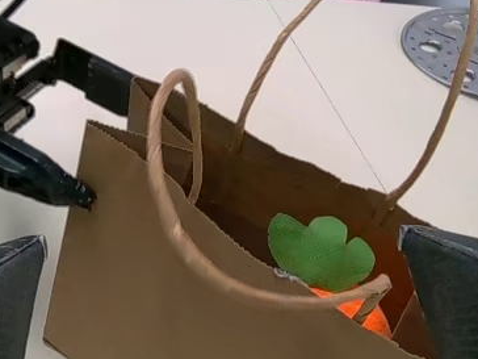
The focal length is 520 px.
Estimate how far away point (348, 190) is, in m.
0.262
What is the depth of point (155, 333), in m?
0.254
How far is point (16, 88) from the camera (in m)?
0.264
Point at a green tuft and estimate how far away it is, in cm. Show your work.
Position in the image: (322, 249)
Edge pixels: (269, 250), (373, 255)
Apparent size = √((373 − 269)² + (255 − 250)²) = 104 px
Real size ≈ 5.1 cm
Distance from the camera = focal length × real size ÷ apparent size = 520 × 5.1 ÷ 104 = 25.5 cm
